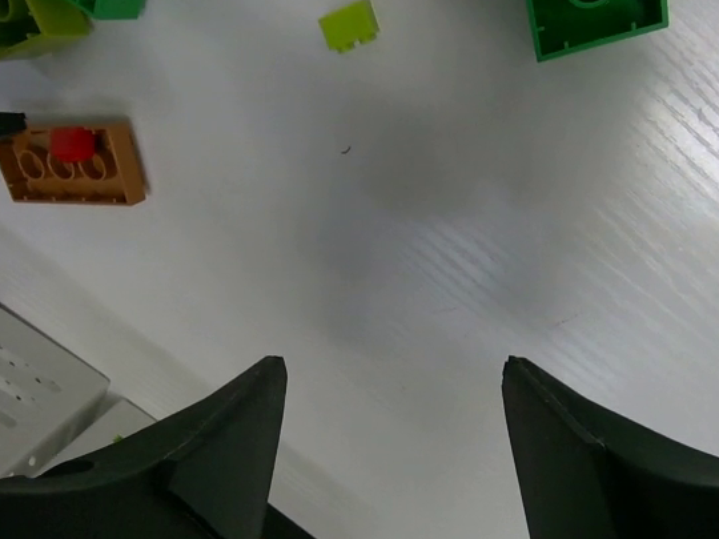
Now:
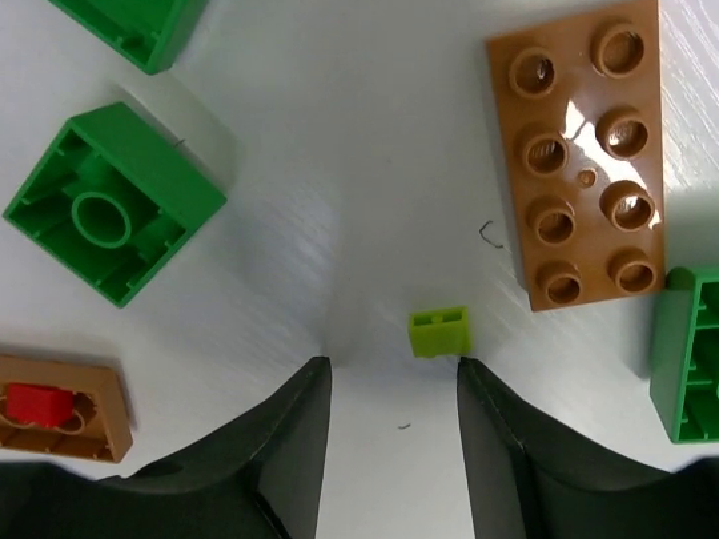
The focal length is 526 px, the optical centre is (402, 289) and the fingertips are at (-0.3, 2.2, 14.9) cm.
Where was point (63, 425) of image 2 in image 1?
[92, 174]
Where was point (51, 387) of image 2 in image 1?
[78, 128]
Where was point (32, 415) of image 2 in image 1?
[70, 163]
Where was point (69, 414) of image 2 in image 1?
[93, 158]
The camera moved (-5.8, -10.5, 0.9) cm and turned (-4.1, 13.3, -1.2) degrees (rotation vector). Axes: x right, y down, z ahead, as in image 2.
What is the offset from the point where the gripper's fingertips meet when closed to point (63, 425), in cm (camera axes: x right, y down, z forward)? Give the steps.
In image 1: (92, 174)
Lens distortion: small
Corrected for the turn = (92, 174) rotated by (4.1, -13.3, 1.2) degrees = (-109, 97)
Disparity in y = 97 - 425 = -328 px
Pixels from centre = 97 - 289 = -192 px
Depth = (focal length * move down - pixels from centre * move ahead) / disparity = (526 * (-10.5) - (-192) * 0.9) / (-328) = (-5523 - (-172.8)) / (-328) = -5350.2 / (-328) = 16.3 cm
Right of the camera: about -10.7 cm
Down from the camera: about 4.3 cm
From the fingertips = (right, down, depth) - fingertips = (-10.7, 4.3, 16.3) - (-0.3, 2.2, 14.9) = (-10.4, 2.1, 1.4) cm
Would closing now pinch that exact spot? no
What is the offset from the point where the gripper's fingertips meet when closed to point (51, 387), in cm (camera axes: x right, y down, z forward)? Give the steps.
In image 1: (78, 128)
Lens distortion: small
Corrected for the turn = (78, 128) rotated by (4.1, -13.3, 1.2) degrees = (-132, 37)
Disparity in y = 37 - 387 = -350 px
Pixels from centre = 37 - 289 = -252 px
Depth = (focal length * move down - pixels from centre * move ahead) / disparity = (526 * (-10.5) - (-252) * 0.9) / (-350) = (-5523 - (-226.8)) / (-350) = -5296.2 / (-350) = 15.1 cm
Right of the camera: about -10.2 cm
Down from the camera: about 2.9 cm
From the fingertips = (right, down, depth) - fingertips = (-10.2, 2.9, 15.1) - (-0.3, 2.2, 14.9) = (-9.9, 0.7, 0.2) cm
Would closing now pinch that exact spot? no
